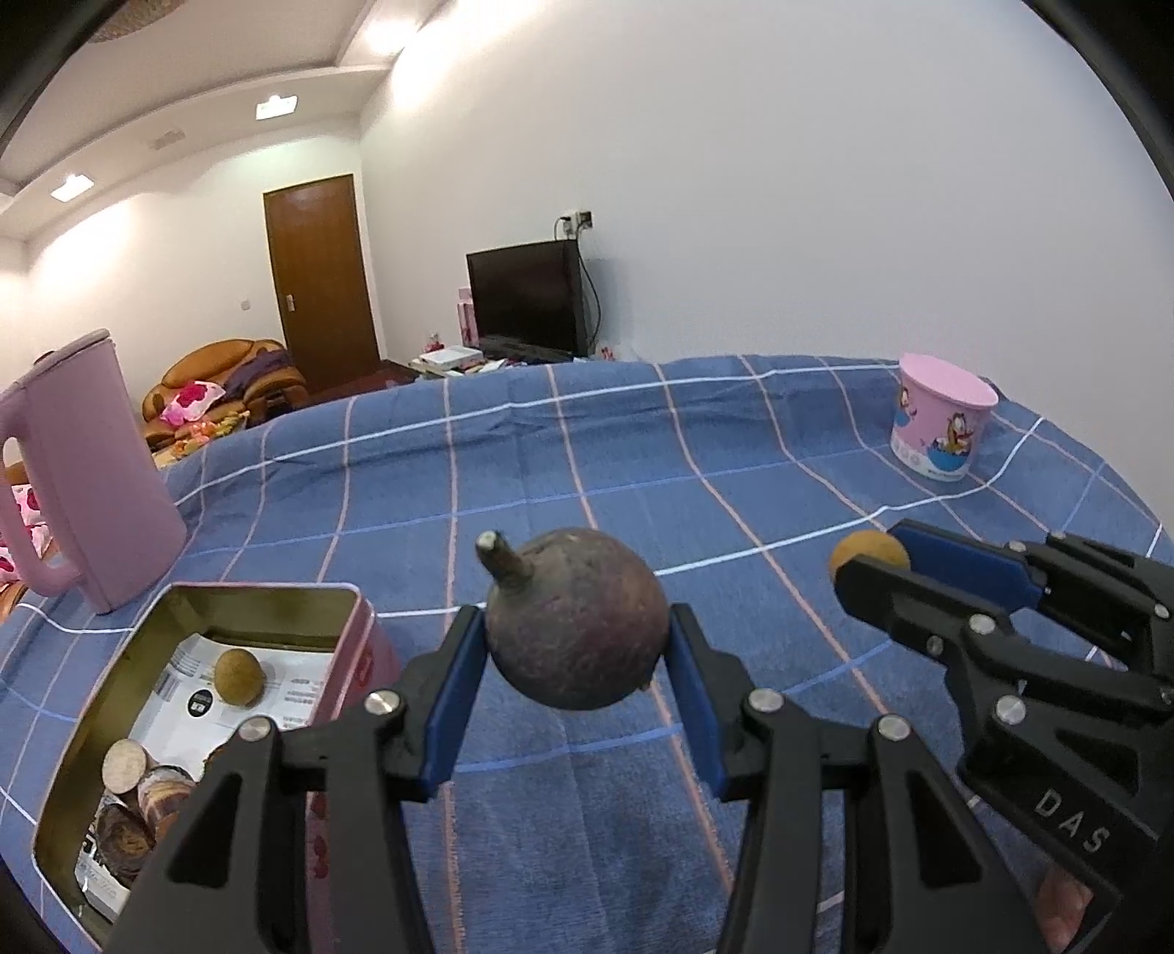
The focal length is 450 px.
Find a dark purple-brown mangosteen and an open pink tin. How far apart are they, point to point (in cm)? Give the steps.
Dark purple-brown mangosteen: pixel (577, 620), depth ≈ 9.5 cm
Open pink tin: pixel (219, 597), depth ≈ 18.0 cm
Difference in the image plane ≈ 19.2 cm
Depth difference = 18.0 - 9.5 = 8.5 cm
Straight-line distance = √(difference in the image plane² + depth difference²) = √(19.2² + 8.5²) = 21.0 cm
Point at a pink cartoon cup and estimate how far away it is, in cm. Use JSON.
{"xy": [939, 419], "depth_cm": 26.9}
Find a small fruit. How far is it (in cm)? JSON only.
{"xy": [866, 551], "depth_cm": 11.1}
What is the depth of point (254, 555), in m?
0.27
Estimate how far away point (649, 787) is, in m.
0.14
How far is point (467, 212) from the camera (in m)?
2.00
